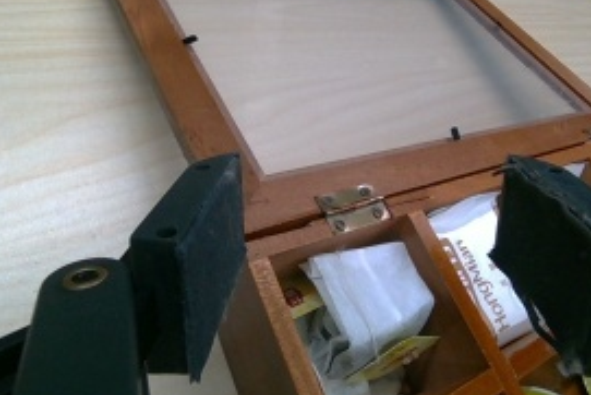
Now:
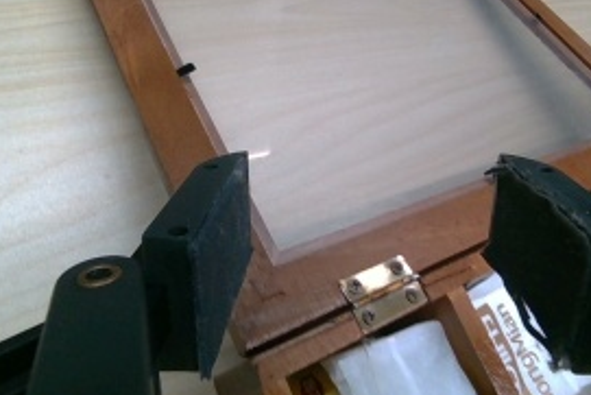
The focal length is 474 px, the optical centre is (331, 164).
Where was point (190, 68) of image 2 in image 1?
[193, 39]
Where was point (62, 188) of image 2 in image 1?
[79, 137]
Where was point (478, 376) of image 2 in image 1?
[435, 281]
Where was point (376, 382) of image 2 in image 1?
[346, 277]
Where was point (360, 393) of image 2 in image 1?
[332, 282]
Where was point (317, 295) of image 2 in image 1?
[296, 204]
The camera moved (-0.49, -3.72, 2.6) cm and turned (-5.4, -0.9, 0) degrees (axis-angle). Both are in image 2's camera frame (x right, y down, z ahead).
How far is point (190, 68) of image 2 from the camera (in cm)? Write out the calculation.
Same point in image 1: (193, 39)
Lens distortion: small
Without the rotation = (193, 39) rotated by (5.4, 0.9, 0) degrees = (197, -9)
Parallax in y = -9 - 68 = -77 px
Pixels from centre = -9 - 164 = -173 px
Depth = (focal length * move down - pixels from centre * move ahead) / parallax = (474 * (-3.72) - (-173) * 2.6) / (-77) = (-1763.28 - (-449.8)) / (-77) = -1313.48 / (-77) = 17.1 cm
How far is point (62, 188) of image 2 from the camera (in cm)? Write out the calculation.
Same point in image 1: (79, 137)
Lens distortion: small
Without the rotation = (79, 137) rotated by (5.4, 0.9, 0) degrees = (86, 92)
Parallax in y = 92 - 188 = -96 px
Pixels from centre = 92 - 164 = -72 px
Depth = (focal length * move down - pixels from centre * move ahead) / parallax = (474 * (-3.72) - (-72) * 2.6) / (-96) = (-1763.28 - (-187.2)) / (-96) = -1576.08 / (-96) = 16.4 cm
